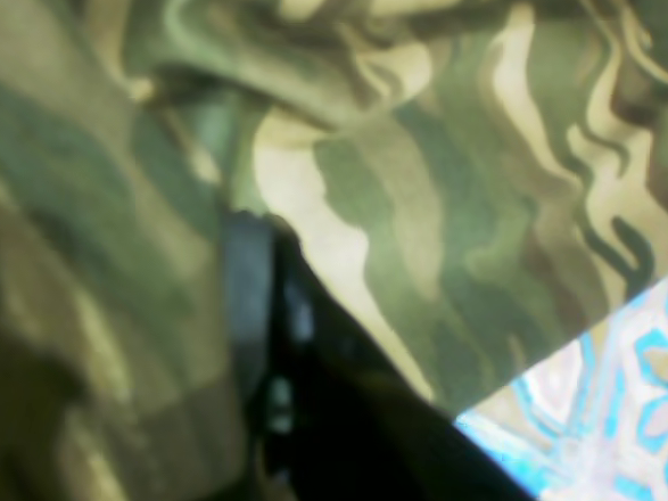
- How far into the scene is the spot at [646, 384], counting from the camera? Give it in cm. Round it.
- Maybe 19 cm.
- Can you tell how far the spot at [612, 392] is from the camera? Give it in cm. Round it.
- Close to 18 cm.
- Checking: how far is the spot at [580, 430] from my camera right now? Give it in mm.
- 169 mm from the camera.
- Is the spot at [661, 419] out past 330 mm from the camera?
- Nope.
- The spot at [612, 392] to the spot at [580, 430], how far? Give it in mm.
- Just about 17 mm.
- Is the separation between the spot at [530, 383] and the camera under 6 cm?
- Nope.
